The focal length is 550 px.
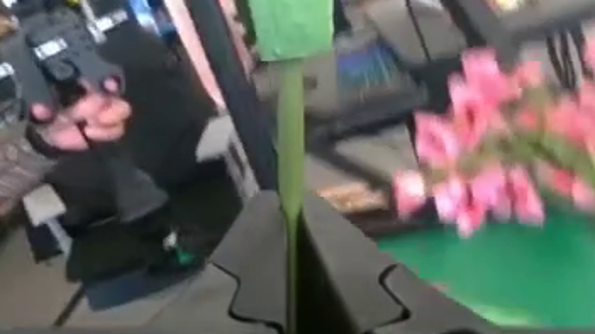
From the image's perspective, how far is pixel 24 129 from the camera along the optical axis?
58.5cm

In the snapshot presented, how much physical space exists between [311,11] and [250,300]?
0.05 metres

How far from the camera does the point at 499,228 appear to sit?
0.79 metres

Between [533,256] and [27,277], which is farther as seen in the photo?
[27,277]

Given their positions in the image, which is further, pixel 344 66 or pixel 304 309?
pixel 344 66

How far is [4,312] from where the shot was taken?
2765mm

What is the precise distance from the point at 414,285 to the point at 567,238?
0.73 metres

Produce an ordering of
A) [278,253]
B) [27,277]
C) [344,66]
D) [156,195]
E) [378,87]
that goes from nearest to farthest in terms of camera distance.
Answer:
[278,253]
[156,195]
[378,87]
[344,66]
[27,277]

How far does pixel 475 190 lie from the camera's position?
1.059 feet

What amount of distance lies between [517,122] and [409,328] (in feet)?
0.91

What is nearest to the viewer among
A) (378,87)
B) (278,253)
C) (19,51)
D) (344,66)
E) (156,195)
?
(278,253)

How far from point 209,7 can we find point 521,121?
1.636 feet

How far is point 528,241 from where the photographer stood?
2.451 feet

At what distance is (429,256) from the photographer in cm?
77.9

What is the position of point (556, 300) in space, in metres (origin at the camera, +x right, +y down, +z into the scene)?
(0.283, 0.146, 0.646)

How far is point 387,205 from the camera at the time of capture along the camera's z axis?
2.927ft

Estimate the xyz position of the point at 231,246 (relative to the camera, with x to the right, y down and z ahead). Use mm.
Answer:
(-10, 11, 79)

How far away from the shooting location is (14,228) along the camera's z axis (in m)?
3.78

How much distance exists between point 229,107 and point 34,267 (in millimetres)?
2872

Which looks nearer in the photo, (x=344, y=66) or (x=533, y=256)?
(x=533, y=256)

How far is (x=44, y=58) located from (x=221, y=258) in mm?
558

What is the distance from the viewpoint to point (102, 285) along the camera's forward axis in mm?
1601

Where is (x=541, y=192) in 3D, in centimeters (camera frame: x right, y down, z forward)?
(13.1, 1.3, 31.4)
